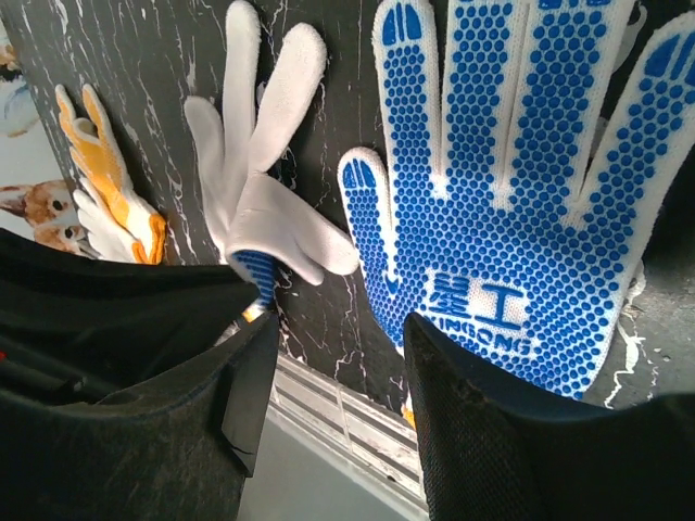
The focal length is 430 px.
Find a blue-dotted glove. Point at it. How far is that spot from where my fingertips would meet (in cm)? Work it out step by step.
Where the fingertips would meet: pixel (341, 321), depth: about 14.9 cm
Blue-dotted glove: pixel (489, 233), depth: about 17.2 cm
Forward = object depth - fingertip depth = 17.2 - 14.9 = 2.3 cm
Right of the fingertips: about 5.9 cm
Down from the fingertips: about -3.2 cm
Straight-line distance = sqrt(forward^2 + right^2 + down^2) = sqrt(2.3^2 + 5.9^2 + (-3.2)^2) = 7.1 cm
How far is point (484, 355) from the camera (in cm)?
18.5
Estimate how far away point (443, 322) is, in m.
0.195
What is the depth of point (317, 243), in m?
0.242
